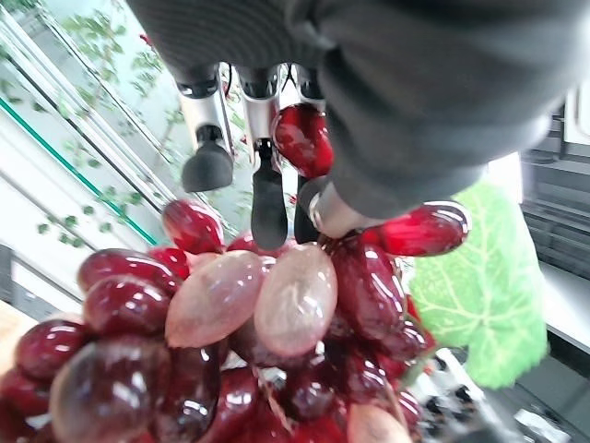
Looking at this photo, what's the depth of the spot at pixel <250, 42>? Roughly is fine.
73 mm.
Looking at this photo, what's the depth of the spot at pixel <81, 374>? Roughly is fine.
84 mm.
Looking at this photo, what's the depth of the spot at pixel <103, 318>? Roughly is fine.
95 mm.
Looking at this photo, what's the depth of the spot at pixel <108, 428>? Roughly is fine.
82 mm.
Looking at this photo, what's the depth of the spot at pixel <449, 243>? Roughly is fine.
112 mm.
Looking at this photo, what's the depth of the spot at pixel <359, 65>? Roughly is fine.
53 mm.
